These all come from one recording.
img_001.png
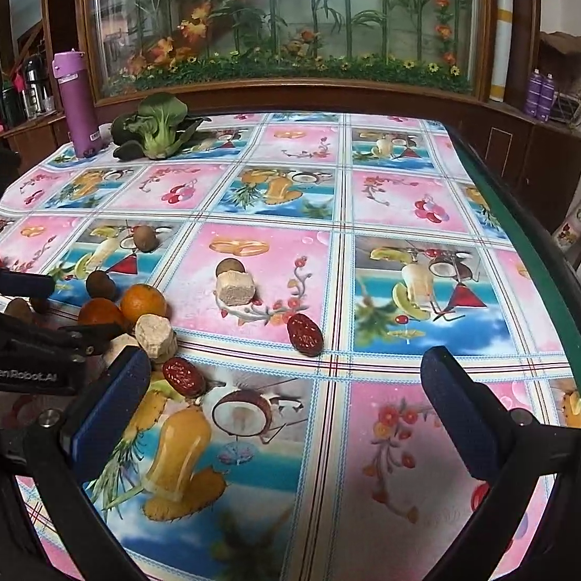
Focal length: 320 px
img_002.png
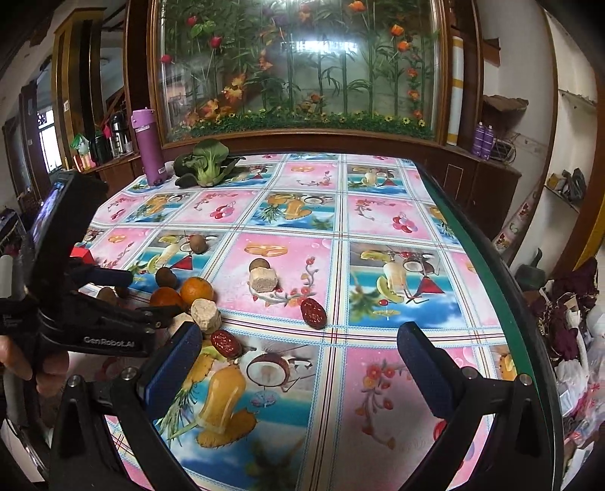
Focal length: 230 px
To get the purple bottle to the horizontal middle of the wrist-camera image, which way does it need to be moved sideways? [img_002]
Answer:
right
